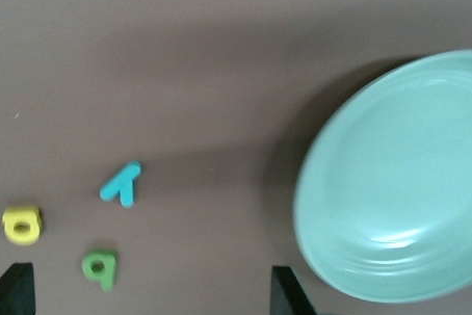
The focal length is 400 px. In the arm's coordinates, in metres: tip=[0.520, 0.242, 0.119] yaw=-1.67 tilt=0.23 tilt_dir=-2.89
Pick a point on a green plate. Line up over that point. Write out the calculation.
Green plate: pixel (413, 179)
Where the gripper would land: (150, 157)
Error right in the picture: about 0.195 m
Error up in the picture: about -0.025 m
Picture right, in the arm's axes = (cos(yaw), sin(yaw)) = (cos(-1.67), sin(-1.67)) = (-0.099, -0.995)
Picture up, in the arm's axes = (-sin(yaw), cos(yaw)) = (0.995, -0.099)
Move = error right * picture right + error up * picture up = 0.195 * (-0.099, -0.995) + (-0.025) * (0.995, -0.099) = (-0.044, -0.192) m
Target = tip + move = (0.520, 0.242) + (-0.044, -0.192) = (0.476, 0.050) m
Distance to move = sqrt((-0.044)^2 + (-0.192)^2) = 0.197 m
Lined up to begin with (within 0.02 m)? 0.197 >= 0.02, so no
